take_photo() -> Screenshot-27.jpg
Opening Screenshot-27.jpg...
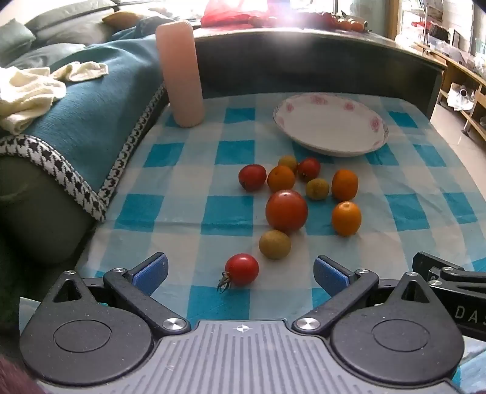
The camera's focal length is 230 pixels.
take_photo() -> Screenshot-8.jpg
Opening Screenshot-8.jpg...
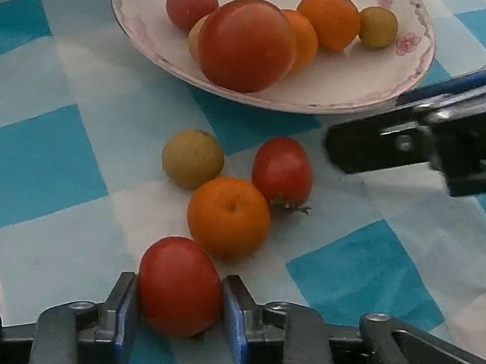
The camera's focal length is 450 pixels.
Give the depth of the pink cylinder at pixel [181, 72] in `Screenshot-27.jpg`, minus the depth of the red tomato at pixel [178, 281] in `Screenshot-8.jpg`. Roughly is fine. 16 centimeters
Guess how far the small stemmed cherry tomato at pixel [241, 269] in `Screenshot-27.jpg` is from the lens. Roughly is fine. 18 centimeters
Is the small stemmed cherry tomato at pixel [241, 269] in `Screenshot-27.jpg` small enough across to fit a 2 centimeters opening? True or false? false
